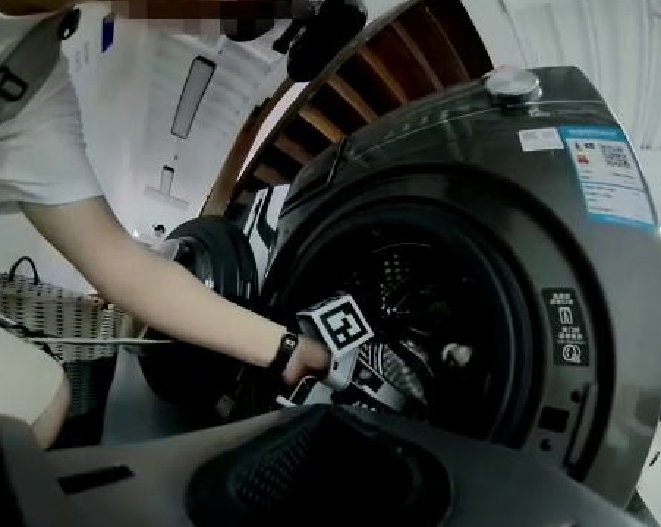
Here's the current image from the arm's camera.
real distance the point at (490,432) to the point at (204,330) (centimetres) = 29.6
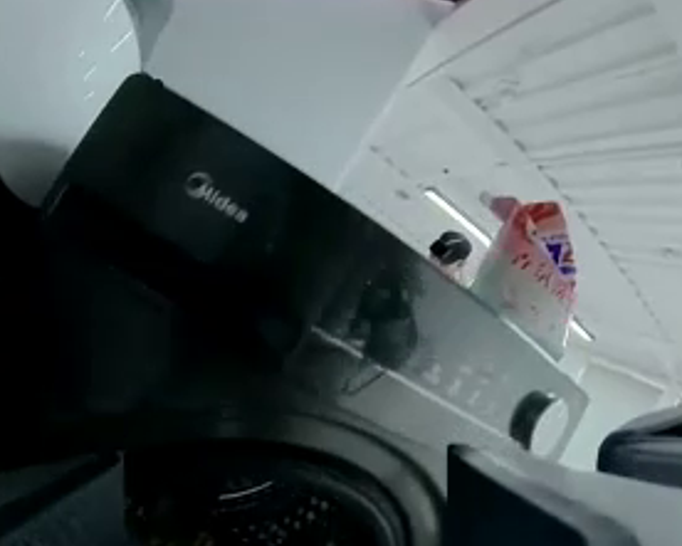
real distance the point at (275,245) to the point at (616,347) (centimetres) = 642.1
